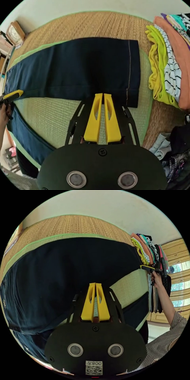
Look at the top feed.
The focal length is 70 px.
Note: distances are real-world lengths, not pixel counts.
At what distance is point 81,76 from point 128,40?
0.577ft

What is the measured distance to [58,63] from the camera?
18.6 centimetres

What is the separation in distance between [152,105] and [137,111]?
0.04 m

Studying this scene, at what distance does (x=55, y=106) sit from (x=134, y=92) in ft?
0.66

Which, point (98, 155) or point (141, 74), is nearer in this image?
point (98, 155)

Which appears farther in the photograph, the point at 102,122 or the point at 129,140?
the point at 102,122

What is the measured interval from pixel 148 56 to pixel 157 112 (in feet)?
0.52

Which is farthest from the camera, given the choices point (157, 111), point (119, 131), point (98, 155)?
point (157, 111)

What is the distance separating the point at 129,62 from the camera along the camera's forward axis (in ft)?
0.48

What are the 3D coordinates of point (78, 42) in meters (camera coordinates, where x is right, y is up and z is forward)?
(-0.055, 0.162, 0.181)

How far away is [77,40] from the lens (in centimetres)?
18.3

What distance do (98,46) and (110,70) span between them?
0.08 m

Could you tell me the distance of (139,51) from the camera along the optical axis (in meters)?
0.14

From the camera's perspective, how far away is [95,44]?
0.555 ft

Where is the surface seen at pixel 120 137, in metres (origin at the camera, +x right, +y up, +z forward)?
(0.023, -0.040, 0.056)

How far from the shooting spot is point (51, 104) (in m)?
0.18

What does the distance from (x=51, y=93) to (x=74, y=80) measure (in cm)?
7.8

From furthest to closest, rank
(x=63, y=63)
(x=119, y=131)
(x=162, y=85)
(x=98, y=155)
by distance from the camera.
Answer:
(x=63, y=63) → (x=162, y=85) → (x=119, y=131) → (x=98, y=155)

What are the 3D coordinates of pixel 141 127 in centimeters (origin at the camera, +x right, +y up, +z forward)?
(10.9, -7.9, 13.0)

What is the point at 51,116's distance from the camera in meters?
0.18

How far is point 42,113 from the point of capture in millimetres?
184

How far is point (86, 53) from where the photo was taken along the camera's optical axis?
0.17 metres

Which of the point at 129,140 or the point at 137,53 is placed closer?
the point at 129,140
